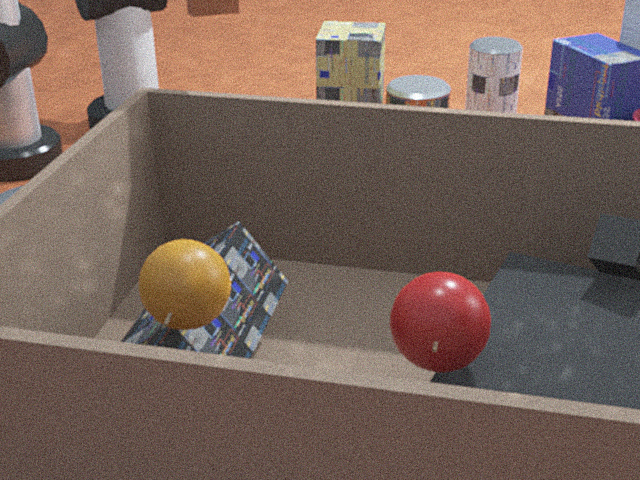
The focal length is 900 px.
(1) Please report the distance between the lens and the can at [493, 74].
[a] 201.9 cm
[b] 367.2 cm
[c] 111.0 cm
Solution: [c]
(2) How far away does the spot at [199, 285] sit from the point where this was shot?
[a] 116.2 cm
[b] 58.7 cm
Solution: [b]
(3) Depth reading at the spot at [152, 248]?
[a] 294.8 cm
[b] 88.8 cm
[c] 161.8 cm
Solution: [b]
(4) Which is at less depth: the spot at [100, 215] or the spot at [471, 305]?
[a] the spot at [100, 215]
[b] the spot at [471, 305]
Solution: [b]
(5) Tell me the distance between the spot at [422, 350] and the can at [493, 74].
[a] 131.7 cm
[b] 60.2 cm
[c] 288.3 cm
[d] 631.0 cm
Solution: [b]
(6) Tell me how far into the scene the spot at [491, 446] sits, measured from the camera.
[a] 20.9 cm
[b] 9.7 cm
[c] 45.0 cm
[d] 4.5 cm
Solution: [c]
